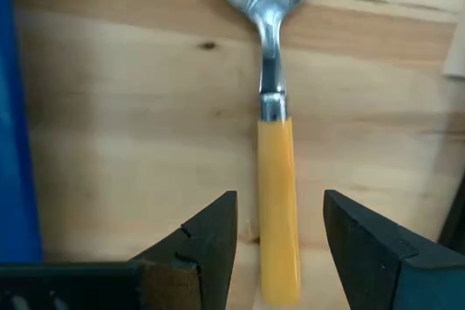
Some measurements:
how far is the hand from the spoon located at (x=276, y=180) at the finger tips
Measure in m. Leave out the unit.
0.012

